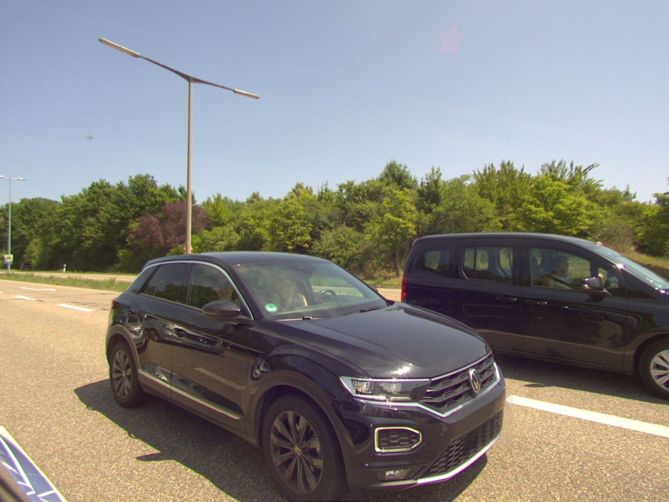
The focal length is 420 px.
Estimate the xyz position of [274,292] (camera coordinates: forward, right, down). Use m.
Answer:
(4.31, -0.62, 0.41)

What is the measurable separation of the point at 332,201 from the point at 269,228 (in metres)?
10.0

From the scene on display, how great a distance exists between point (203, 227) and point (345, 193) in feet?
66.1

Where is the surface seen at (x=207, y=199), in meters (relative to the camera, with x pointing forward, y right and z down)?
(58.73, -17.70, -6.98)

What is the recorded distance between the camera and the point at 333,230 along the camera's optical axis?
36.3 metres

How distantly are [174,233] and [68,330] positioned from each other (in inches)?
1604

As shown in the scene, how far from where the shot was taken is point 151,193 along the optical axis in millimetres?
50598

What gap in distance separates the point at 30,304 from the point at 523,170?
31554 mm

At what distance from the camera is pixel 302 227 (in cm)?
3570

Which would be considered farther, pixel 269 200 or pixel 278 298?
pixel 269 200

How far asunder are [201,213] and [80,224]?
66.2 ft

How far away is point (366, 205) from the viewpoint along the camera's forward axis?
3514cm

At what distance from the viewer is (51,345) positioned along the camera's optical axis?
7.42 meters

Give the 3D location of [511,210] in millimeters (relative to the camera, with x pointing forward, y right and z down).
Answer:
(29601, 12651, -2798)

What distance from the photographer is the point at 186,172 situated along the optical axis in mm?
17306

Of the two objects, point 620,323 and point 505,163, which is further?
point 505,163

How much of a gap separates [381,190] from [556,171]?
1589 centimetres

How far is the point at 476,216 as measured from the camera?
2982 cm

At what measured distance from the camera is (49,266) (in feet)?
244

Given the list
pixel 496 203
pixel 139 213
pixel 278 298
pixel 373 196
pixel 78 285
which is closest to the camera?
pixel 278 298

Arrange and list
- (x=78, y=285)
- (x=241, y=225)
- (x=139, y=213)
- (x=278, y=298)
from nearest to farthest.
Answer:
(x=278, y=298)
(x=78, y=285)
(x=241, y=225)
(x=139, y=213)

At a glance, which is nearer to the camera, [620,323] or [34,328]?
[620,323]

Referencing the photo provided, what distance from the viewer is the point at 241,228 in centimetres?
4445
